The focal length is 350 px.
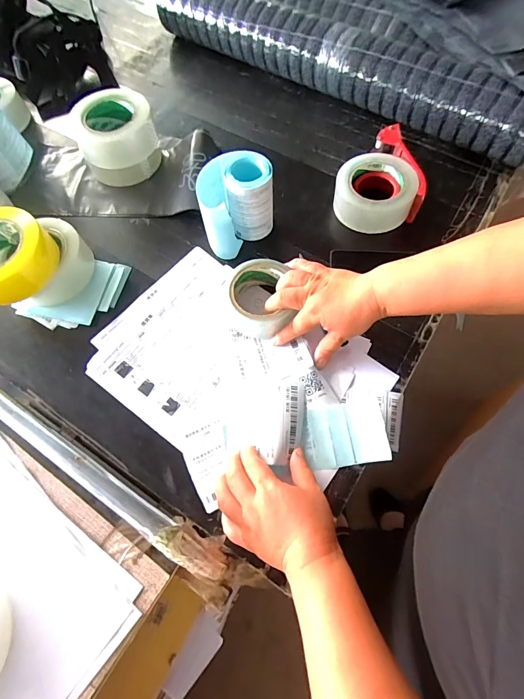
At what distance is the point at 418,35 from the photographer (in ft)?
1.985

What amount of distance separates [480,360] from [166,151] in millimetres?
1192

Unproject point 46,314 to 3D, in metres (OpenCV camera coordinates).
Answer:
(-0.315, -0.051, 0.515)

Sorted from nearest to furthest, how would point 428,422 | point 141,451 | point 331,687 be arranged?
point 331,687, point 141,451, point 428,422

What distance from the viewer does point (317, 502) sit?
360 millimetres

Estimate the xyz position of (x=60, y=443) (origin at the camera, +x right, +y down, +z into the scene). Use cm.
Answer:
(-21.2, 9.9, 37.1)

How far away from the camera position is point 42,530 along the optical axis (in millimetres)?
372

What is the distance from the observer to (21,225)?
0.468m

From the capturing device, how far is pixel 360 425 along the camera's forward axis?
432 millimetres

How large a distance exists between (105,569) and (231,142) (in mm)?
684

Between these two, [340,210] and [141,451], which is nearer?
[141,451]

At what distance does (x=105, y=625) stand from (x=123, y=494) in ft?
0.391

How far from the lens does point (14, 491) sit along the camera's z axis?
0.386 metres

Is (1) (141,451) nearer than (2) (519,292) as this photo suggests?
No

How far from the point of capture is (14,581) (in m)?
0.353

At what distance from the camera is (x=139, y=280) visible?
53.7 centimetres

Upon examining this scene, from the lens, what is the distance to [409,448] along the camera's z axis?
1282mm

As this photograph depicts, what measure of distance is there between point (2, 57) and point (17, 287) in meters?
0.670

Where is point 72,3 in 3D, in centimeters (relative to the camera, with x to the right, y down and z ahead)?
(-48.5, -88.6, 90.5)

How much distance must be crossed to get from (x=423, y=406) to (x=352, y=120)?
3.255 feet

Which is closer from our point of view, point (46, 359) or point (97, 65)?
point (46, 359)

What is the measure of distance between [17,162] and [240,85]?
0.458m

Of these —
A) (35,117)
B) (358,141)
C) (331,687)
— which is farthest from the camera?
(35,117)
